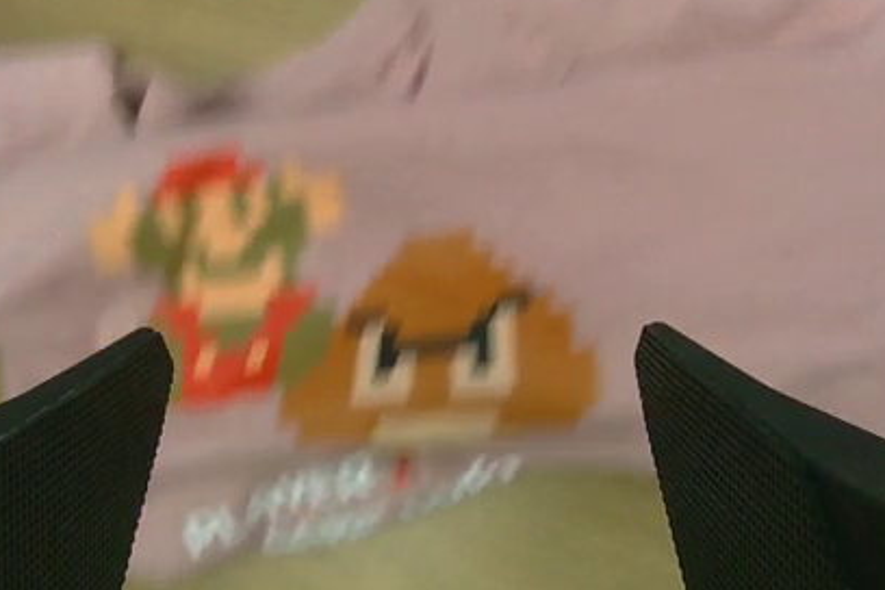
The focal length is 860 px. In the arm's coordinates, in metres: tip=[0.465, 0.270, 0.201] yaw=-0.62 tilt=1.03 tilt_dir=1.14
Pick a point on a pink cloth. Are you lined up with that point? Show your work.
Pink cloth: pixel (775, 96)
Going straight down, the gripper lands at: (560, 344)
Gap right in the picture ≈ 0.080 m
Gap up in the picture ≈ 0.086 m
Picture right, in the arm's axes = (cos(yaw), sin(yaw)) = (cos(-0.62), sin(-0.62)) = (0.814, -0.581)
Picture up, in the arm's axes = (-sin(yaw), cos(yaw)) = (0.581, 0.814)
Move = gap right * picture right + gap up * picture up = 0.080 * (0.814, -0.581) + 0.086 * (0.581, 0.814) = (0.115, 0.024) m
New position = tip + move = (0.465, 0.270) + (0.115, 0.024) = (0.580, 0.294) m
Distance to move = sqrt(0.115^2 + 0.024^2) = 0.117 m
Lined up (within 0.02 m)? 0.117 >= 0.02, so no
